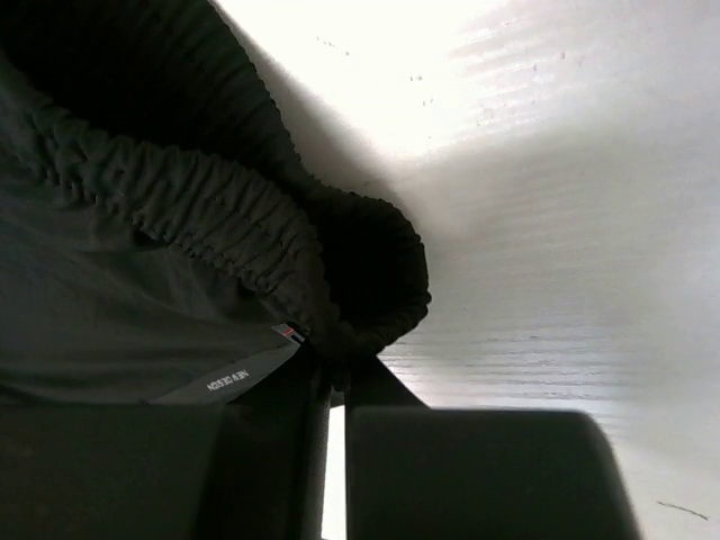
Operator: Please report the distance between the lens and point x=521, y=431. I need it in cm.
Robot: 3.2 centimeters
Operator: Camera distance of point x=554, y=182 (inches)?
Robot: 3.7 inches
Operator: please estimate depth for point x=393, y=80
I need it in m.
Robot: 0.090 meters
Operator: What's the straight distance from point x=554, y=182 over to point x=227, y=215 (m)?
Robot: 0.085 meters
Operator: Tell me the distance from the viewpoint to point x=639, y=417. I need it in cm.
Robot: 13.2 centimeters
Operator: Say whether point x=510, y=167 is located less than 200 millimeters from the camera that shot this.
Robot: yes
